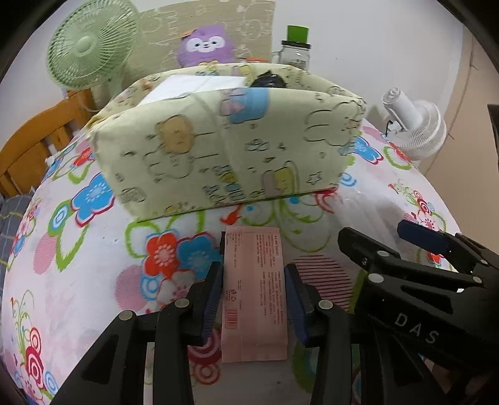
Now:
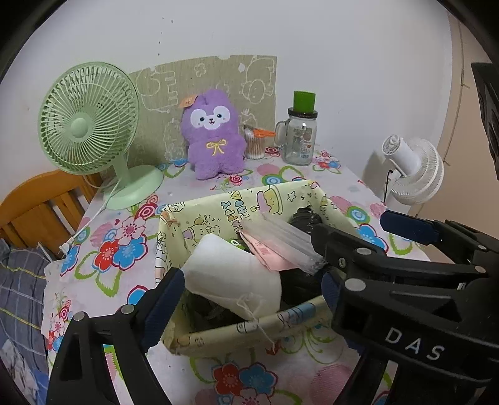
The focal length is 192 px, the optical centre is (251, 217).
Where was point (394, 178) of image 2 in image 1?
[394, 130]
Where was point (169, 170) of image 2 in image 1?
hidden
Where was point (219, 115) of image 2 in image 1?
[214, 42]
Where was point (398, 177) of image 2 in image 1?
[398, 130]
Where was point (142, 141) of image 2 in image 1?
[140, 72]
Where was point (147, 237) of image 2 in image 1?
hidden
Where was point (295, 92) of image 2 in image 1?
[289, 26]
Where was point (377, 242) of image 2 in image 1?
[370, 151]
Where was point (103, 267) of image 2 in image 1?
[79, 163]
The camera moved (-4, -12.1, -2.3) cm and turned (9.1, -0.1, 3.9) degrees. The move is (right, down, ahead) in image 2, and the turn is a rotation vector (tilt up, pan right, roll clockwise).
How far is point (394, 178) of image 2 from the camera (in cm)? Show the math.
Match in image 1: (394, 130)
Lens distortion: too large to triangulate
Depth by eye ≈ 56.3 cm
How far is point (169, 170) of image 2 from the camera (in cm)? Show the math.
Match in image 1: hidden, so can't triangulate
Depth by eye ≈ 46.3 cm
